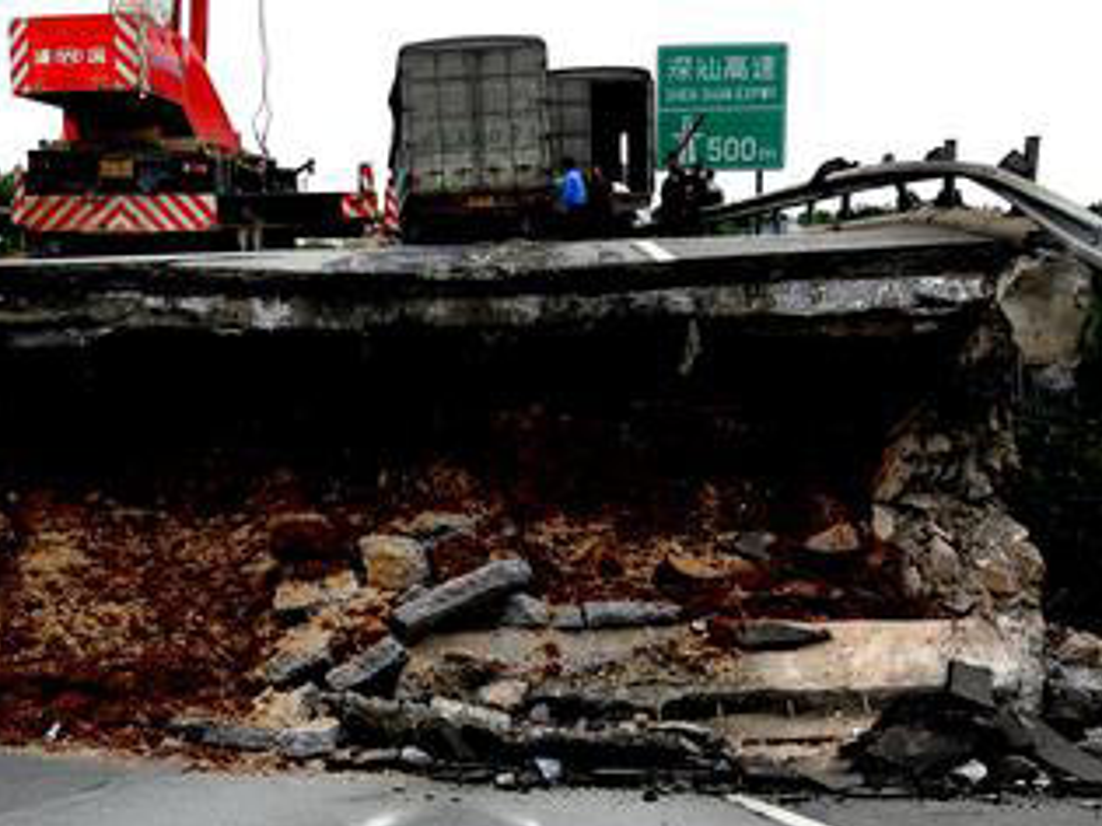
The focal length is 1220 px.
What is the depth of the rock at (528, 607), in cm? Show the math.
Endpoints: (502, 610), (551, 610)
Real size: about 30.0 cm
Apparent size = 551 - 502 = 49 px
Depth = focal length * real size / apparent size = 1220 * 30.0 / 49 = 746.9 cm
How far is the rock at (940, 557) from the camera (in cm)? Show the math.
Endpoints: (938, 536), (938, 584)
Real size: about 30.5 cm
Apparent size = 584 - 536 = 48 px
Depth = focal length * real size / apparent size = 1220 * 30.5 / 48 = 775.2 cm
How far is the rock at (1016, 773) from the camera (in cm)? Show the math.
Endpoints: (993, 773), (1044, 775)
Real size: about 24.2 cm
Apparent size = sqrt((1044 - 993)^2 + (775 - 773)^2) = 51 px
Depth = focal length * real size / apparent size = 1220 * 24.2 / 51 = 578.9 cm
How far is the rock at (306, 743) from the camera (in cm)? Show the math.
Endpoints: (279, 745), (341, 737)
Real size: about 33.0 cm
Apparent size = sqrt((341 - 279)^2 + (745 - 737)^2) = 63 px
Depth = focal length * real size / apparent size = 1220 * 33.0 / 63 = 639.0 cm
